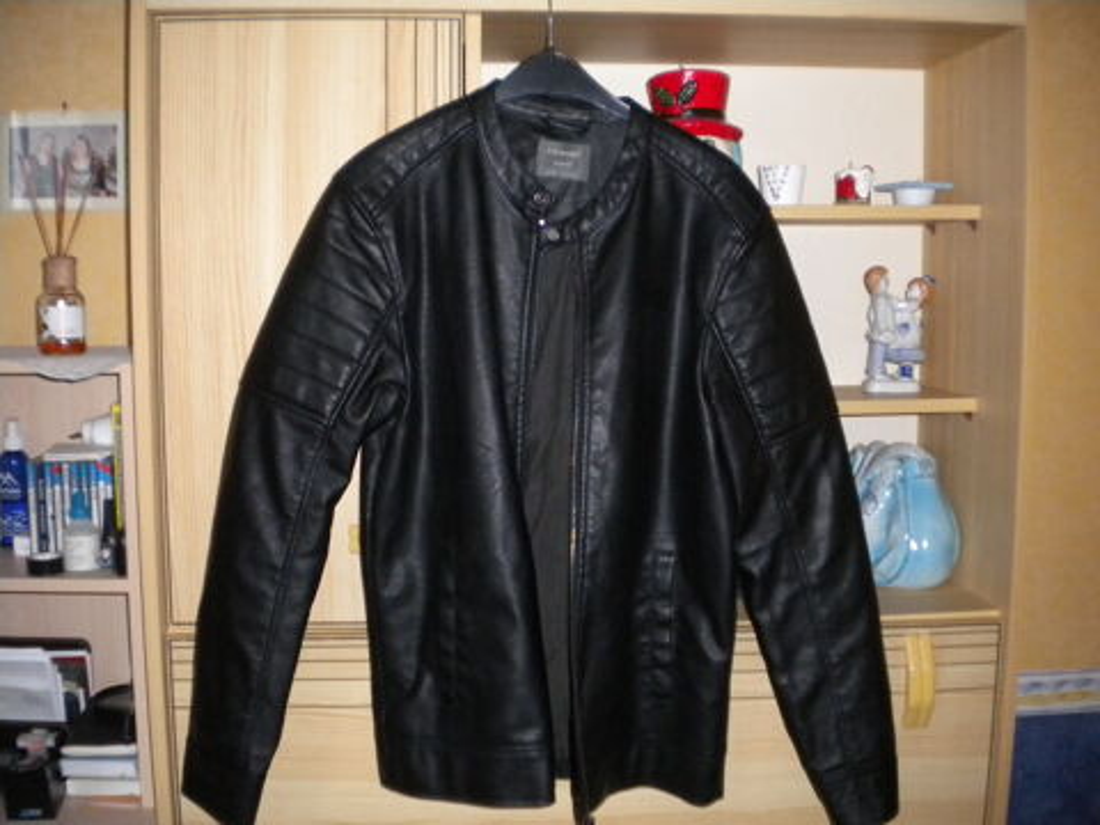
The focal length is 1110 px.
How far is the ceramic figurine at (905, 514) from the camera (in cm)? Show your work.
Edge pixels: (894, 442), (924, 589)
Real span ≈ 21.1 cm
Span in the image = √((924 - 894)² + (589 - 442)²) = 150 px
Distance = focal length × real span / span in the image = 1110 × 21.1 / 150 = 156.1 cm
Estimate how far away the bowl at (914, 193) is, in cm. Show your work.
Edge pixels: (874, 190), (952, 190)
Real span ≈ 10.4 cm
Span in the image = 952 - 874 = 78 px
Distance = focal length × real span / span in the image = 1110 × 10.4 / 78 = 148.0 cm
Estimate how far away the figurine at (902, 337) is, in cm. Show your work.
Edge pixels: (882, 265), (882, 393)
Real span ≈ 18.1 cm
Span in the image = 393 - 265 = 128 px
Distance = focal length × real span / span in the image = 1110 × 18.1 / 128 = 157.0 cm
